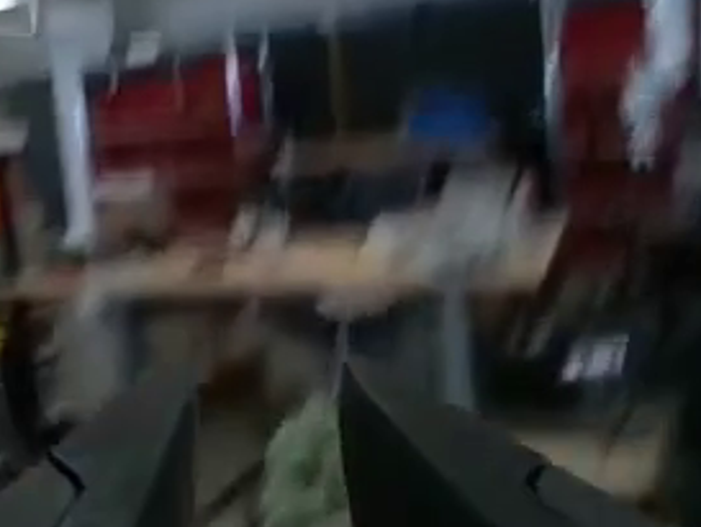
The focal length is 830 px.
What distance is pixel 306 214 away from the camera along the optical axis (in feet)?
11.253

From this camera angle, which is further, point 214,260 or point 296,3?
point 296,3

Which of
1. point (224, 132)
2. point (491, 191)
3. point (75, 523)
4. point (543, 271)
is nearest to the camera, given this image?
point (75, 523)

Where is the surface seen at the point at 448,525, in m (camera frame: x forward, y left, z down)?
(0.077, -0.008, 0.023)

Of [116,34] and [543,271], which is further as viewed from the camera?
[116,34]

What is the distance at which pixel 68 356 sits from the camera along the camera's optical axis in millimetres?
3618

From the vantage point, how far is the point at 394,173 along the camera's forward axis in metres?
3.295

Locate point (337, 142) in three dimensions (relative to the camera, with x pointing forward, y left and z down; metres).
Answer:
(4.355, 0.082, -0.625)

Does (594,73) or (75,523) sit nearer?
(75,523)

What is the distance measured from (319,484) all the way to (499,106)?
3671 millimetres

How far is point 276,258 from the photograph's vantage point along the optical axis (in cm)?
277.3

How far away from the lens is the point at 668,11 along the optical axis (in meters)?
2.311

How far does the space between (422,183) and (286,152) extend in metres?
1.344

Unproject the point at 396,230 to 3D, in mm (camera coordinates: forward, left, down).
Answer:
(2674, -133, -105)

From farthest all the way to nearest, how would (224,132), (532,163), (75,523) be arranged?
1. (224,132)
2. (532,163)
3. (75,523)

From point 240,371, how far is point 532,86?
1.930 meters

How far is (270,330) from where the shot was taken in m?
3.635

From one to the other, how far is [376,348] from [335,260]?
780 millimetres

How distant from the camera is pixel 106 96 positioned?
4546 mm

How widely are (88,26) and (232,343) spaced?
2127 millimetres

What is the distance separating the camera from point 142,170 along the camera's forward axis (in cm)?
452.8

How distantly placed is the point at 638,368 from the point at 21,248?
263.9 cm

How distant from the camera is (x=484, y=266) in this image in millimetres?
2300
